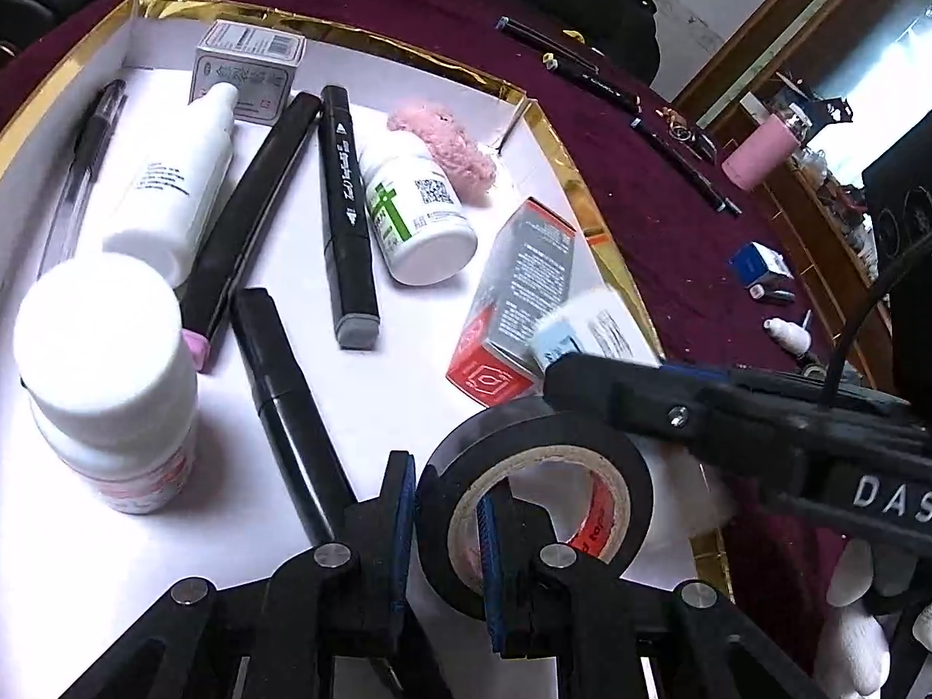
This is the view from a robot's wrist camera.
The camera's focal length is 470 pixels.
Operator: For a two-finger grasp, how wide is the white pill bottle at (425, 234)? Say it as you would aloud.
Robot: thirty-two millimetres
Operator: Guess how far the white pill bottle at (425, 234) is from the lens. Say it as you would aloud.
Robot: one hundred fifty-one millimetres
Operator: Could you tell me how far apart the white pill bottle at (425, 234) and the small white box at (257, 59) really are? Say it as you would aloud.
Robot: one hundred seven millimetres
